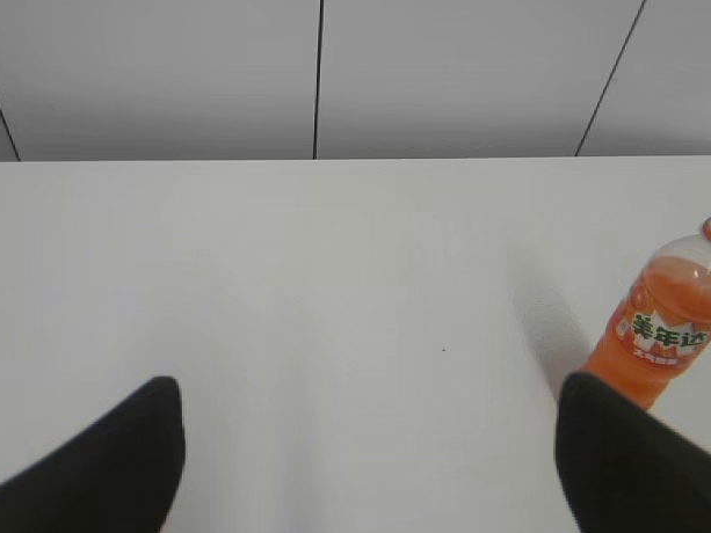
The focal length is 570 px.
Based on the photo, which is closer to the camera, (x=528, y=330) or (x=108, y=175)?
(x=528, y=330)

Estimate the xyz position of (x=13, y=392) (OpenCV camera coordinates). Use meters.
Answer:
(-0.272, 0.100, 0.463)

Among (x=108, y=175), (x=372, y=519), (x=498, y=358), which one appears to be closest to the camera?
(x=372, y=519)

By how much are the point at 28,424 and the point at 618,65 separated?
29.86 inches

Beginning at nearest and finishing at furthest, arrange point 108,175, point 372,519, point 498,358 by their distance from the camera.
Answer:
point 372,519 → point 498,358 → point 108,175

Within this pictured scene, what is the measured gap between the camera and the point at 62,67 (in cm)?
66.5

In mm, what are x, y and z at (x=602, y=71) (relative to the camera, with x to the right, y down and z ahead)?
(322, -255, 741)

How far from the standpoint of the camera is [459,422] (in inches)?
18.37

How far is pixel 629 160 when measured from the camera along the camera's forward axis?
29.43 inches

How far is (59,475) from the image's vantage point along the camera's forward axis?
0.263 feet

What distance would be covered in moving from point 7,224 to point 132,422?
59.9 cm

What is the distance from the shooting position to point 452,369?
1.649 ft

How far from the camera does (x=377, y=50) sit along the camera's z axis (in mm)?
690

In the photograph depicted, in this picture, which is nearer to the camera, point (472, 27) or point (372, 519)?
point (372, 519)

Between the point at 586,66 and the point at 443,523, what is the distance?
1.951 feet

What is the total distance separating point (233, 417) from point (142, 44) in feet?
1.47

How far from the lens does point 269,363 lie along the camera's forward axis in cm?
49.5

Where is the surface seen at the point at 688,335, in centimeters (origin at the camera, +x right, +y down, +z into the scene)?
(21.6, 4.5, 37.4)

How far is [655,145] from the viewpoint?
2.722ft

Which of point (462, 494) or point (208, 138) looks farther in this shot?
point (208, 138)

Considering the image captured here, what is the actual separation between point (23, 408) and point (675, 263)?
486 mm

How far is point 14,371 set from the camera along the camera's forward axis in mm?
476

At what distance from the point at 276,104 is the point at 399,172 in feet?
0.59
